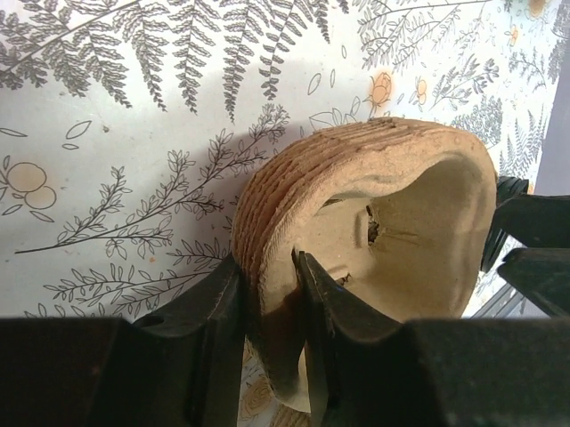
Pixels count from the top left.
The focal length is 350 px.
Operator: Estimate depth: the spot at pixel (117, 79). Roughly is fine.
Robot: roughly 0.12 metres
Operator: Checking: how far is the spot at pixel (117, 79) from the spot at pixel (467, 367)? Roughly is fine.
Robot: roughly 0.13 metres
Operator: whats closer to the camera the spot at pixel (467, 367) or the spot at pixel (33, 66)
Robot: the spot at pixel (467, 367)
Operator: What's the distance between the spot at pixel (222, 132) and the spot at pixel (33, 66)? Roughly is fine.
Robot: roughly 0.07 metres
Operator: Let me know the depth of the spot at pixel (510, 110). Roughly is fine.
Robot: roughly 0.34 metres
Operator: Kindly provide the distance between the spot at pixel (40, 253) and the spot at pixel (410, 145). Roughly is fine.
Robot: roughly 0.13 metres
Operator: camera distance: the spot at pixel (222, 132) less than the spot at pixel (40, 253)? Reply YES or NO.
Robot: NO
